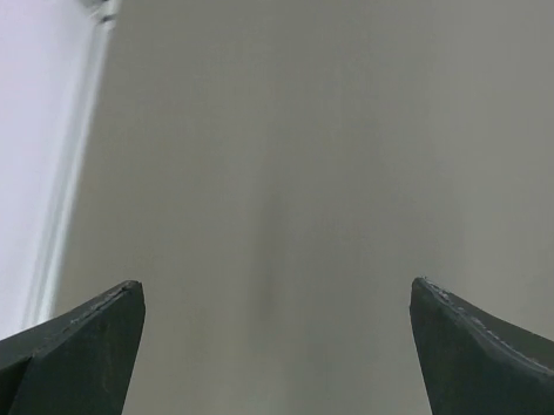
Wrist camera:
From this vantage point, how far off is pixel (139, 211) (centimeters)? -> 40.6 cm
What is the Euclidean distance between pixel (247, 240) and pixel (514, 94) (centimeters)? -> 23.9 cm
What depth does the camera see pixel (482, 8) at (centimeters)? -> 39.0 cm
Calculate the distance from pixel (525, 4) to pixel (482, 8). (Unit: centimeters) -> 3.2 cm
Q: distance between pixel (139, 211) and pixel (8, 107) (centimeters)? -> 15.6 cm
How much distance separates the camera from pixel (49, 273) (centimeters)? -> 43.3 cm
How far does pixel (514, 94) lie from the point of view of this shot (centimeters)? -> 35.9 cm
How far does pixel (525, 4) lie from the point of view of this shot (centimeters)? -> 38.3 cm
